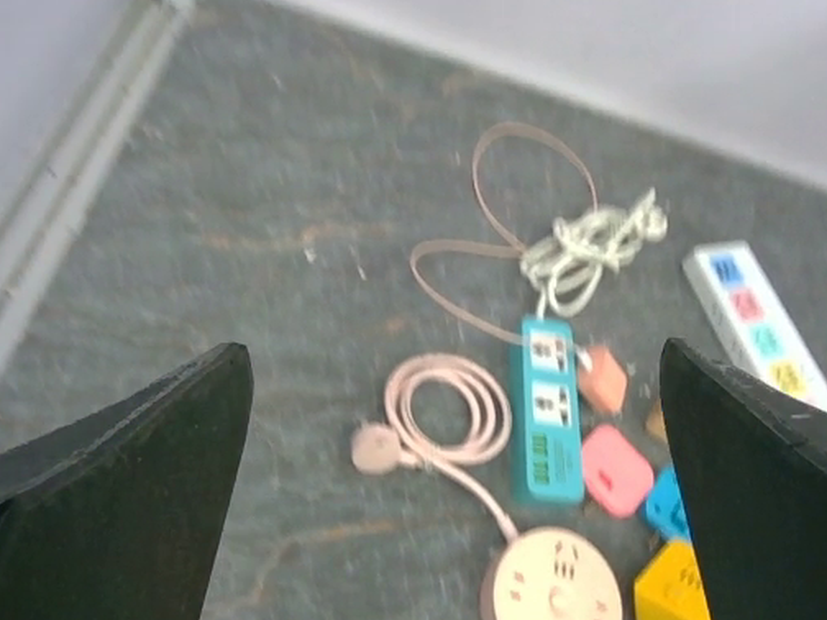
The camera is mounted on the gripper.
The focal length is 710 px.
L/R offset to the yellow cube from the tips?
right by 14.7 centimetres
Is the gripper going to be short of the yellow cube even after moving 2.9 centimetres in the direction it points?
yes
